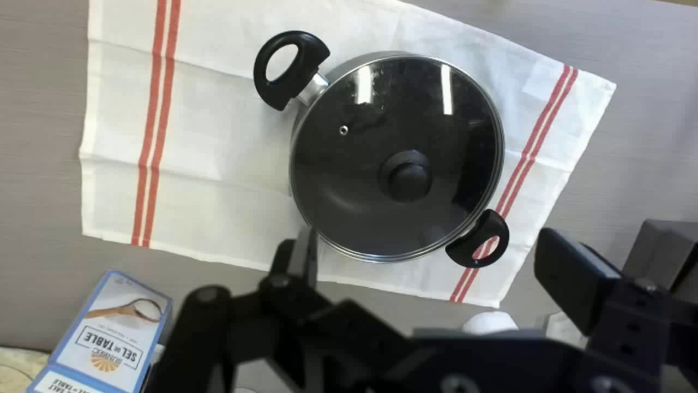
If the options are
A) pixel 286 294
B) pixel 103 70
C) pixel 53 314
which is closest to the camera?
pixel 286 294

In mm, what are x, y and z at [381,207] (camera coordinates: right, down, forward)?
(38, 11, 480)

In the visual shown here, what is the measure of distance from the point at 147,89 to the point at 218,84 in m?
0.086

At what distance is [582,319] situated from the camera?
0.432 ft

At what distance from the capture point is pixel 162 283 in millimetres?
608

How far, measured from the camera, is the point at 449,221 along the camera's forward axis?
50.1 cm

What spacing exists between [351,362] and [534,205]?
62.0 centimetres

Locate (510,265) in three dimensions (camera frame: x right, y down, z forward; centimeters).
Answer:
(26.9, 11.4, 67.1)

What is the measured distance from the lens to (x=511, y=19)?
0.514m

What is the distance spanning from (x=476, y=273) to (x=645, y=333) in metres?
0.606

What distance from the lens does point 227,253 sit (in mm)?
600

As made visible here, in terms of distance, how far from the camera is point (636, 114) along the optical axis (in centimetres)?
59.2

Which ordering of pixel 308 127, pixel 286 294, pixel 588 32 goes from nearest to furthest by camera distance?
pixel 286 294 → pixel 308 127 → pixel 588 32

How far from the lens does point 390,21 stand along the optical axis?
1.628ft

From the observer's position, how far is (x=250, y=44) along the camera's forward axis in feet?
1.597

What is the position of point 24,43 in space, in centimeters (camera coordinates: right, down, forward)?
(-36.8, -17.5, 45.4)

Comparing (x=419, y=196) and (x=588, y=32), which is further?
(x=588, y=32)

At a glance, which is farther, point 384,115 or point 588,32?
point 588,32

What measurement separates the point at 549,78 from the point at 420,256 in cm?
30.4

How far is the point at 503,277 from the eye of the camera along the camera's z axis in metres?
0.679

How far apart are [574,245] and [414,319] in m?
0.591

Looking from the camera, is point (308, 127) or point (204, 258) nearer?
point (308, 127)

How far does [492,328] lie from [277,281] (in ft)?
2.116
